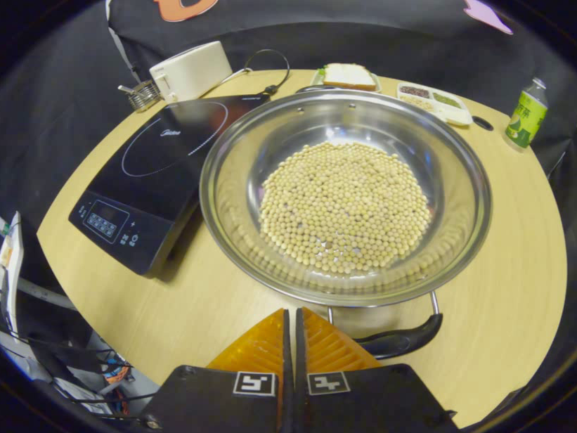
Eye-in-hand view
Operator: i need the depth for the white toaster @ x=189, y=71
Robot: The depth at the white toaster @ x=189, y=71 is 42 centimetres.
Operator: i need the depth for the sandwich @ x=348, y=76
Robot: The depth at the sandwich @ x=348, y=76 is 39 centimetres.
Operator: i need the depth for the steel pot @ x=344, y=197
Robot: The depth at the steel pot @ x=344, y=197 is 23 centimetres.
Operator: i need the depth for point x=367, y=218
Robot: The depth at point x=367, y=218 is 22 centimetres.
